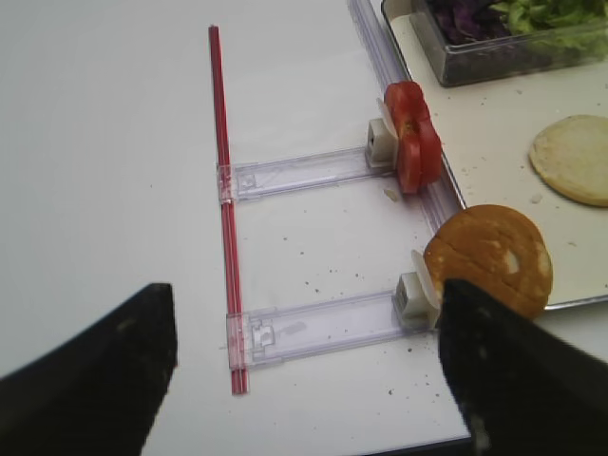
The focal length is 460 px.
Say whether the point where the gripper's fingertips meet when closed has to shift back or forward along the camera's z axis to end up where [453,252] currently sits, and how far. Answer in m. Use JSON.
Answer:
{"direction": "forward", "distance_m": 0.192}

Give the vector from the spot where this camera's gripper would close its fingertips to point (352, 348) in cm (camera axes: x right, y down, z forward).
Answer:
(3.2, 7.1, 20.4)

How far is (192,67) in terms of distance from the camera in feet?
1.631

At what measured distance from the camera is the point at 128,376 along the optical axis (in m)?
0.092

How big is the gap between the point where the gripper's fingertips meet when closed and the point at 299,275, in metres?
0.238

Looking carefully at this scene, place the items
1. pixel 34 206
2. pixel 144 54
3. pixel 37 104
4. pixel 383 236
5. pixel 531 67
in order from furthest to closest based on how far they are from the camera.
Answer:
pixel 144 54 → pixel 37 104 → pixel 531 67 → pixel 34 206 → pixel 383 236

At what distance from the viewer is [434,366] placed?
0.316m

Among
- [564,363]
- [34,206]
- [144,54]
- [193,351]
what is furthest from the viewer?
[144,54]

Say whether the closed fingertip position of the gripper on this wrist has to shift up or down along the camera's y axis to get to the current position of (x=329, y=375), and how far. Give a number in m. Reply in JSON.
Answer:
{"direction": "down", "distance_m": 0.087}

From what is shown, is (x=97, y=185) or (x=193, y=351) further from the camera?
(x=97, y=185)

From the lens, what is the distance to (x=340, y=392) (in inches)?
12.20

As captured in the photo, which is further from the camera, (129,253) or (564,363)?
(129,253)

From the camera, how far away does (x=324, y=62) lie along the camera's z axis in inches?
19.21

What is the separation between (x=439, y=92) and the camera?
449 millimetres

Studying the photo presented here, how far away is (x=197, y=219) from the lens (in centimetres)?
39.2

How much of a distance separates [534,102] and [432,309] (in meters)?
0.251

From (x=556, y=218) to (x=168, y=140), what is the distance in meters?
0.342

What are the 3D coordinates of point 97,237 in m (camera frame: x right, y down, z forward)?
(-0.173, 0.027, 0.389)

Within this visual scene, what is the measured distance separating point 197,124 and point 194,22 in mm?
162

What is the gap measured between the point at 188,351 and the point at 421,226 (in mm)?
200

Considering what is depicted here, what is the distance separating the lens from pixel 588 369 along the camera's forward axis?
0.075m

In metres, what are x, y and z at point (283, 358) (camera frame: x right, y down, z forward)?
(-0.015, 0.106, 0.324)

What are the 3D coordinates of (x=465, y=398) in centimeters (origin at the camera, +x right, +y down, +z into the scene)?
(3.6, 4.3, 10.5)

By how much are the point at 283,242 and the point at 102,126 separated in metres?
0.227

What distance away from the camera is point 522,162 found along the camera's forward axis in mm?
397

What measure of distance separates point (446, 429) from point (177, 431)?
0.172 m
